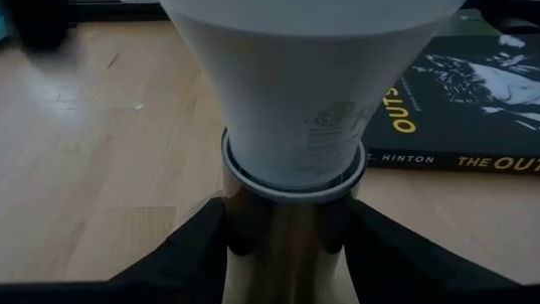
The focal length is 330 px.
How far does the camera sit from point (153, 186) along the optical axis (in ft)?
0.608

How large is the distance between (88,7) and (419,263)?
1.410 feet

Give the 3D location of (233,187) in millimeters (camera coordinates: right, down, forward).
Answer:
(-9, 8, 76)

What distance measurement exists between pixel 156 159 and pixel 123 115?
0.060 m

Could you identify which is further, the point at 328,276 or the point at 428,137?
the point at 428,137

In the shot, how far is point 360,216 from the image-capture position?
0.091m

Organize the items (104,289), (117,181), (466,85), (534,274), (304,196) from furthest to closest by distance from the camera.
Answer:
(466,85)
(117,181)
(534,274)
(304,196)
(104,289)

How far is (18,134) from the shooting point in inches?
8.58

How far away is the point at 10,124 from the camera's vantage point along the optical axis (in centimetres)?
22.6

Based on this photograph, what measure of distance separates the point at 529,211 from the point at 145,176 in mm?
214

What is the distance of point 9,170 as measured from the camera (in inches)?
7.50

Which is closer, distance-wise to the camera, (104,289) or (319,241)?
(104,289)

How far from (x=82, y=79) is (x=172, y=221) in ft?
0.612

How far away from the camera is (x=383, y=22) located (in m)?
0.040

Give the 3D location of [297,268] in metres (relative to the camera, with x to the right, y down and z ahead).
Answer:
(0.008, 0.033, 0.091)

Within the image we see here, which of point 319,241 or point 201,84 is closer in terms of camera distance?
point 319,241

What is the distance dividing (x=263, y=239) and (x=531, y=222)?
0.165m

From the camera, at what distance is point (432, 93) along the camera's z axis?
0.228 m

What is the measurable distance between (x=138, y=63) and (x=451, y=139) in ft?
0.864

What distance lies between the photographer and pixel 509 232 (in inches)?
6.61

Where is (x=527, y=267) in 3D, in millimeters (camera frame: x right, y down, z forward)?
(119, 53, 154)

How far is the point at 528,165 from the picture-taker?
18.7 centimetres

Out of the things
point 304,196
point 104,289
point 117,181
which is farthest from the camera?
point 117,181
